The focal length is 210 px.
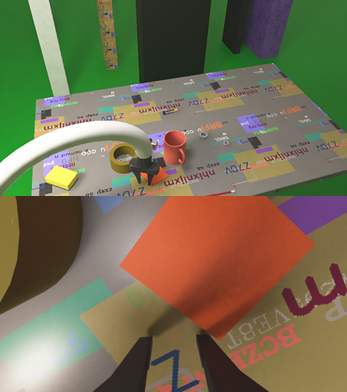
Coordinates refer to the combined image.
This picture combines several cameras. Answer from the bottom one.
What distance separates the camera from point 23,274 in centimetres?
7.8

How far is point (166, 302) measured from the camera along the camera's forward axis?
12.5 centimetres

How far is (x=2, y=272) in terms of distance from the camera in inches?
2.80

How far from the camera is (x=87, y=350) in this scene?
0.136 m

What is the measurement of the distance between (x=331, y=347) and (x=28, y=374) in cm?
19.7

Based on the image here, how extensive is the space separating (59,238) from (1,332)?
0.085 metres

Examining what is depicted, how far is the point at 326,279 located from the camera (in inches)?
4.71

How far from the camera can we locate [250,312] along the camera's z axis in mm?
127

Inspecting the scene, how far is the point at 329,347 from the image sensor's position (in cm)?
13.3

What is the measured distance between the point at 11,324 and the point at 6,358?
2.6cm

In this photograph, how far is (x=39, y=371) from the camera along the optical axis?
0.465 feet

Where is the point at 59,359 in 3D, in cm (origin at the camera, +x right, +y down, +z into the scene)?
(-7.4, 4.3, 13.8)

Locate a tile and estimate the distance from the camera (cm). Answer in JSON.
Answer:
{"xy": [216, 256], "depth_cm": 11.3}

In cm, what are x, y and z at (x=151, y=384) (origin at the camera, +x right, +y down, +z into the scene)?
(-1.5, 6.1, 14.4)

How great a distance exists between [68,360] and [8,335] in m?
0.039
